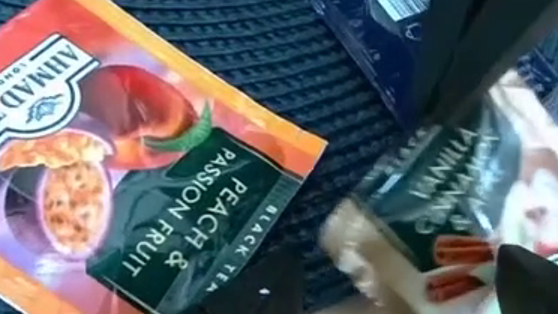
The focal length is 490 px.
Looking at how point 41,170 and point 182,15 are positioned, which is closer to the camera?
point 41,170

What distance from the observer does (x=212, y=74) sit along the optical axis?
126 mm

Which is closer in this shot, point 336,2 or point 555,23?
point 555,23

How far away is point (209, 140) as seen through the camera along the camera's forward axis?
0.117 metres

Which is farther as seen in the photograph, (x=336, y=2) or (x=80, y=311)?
(x=336, y=2)

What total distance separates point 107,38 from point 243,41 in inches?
1.31

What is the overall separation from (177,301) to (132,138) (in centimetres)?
3.8

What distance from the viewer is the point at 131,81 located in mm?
120

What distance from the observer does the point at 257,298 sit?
0.076 meters

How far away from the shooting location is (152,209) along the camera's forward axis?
106mm

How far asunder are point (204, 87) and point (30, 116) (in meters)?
0.038

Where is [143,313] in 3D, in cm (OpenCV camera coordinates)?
(-2.6, 3.1, 9.8)

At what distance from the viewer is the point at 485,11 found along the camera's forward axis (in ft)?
0.302

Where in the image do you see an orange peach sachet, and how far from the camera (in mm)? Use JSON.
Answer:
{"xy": [84, 161], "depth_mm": 108}

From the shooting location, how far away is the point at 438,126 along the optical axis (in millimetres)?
109

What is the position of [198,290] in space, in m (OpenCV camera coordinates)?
(-0.016, 0.027, 0.100)

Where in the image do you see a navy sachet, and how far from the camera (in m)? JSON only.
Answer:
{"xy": [383, 11], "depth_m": 0.150}

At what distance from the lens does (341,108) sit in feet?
0.431

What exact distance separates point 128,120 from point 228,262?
1.56 inches
